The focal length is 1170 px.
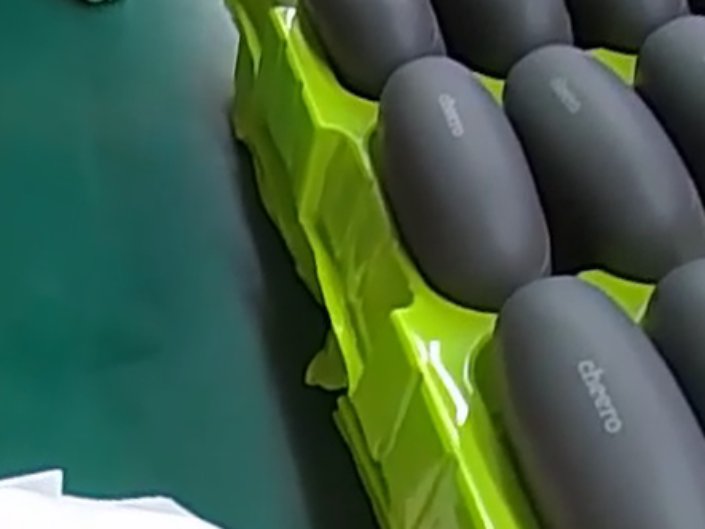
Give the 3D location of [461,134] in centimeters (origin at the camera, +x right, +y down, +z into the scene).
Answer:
(2.0, -2.4, 22.1)

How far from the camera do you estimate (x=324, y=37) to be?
290mm

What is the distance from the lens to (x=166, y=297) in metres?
0.313

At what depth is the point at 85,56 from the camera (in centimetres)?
44.7

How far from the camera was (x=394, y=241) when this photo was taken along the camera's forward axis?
0.231m

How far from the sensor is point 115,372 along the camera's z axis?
0.955 feet

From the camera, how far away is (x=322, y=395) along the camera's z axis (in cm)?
26.9

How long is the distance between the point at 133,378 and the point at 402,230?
3.73 inches

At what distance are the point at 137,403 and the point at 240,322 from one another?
0.034 metres

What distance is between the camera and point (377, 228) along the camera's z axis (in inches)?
9.39

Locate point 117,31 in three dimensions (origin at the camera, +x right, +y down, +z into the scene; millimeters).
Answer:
(-90, -88, 452)

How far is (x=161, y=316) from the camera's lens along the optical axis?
307 millimetres

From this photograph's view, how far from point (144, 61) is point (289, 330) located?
18.8 cm

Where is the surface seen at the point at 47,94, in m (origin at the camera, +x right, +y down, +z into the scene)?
(-0.119, -0.066, 0.458)

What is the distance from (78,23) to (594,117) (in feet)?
0.895

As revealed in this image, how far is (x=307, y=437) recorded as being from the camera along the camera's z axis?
0.269 m
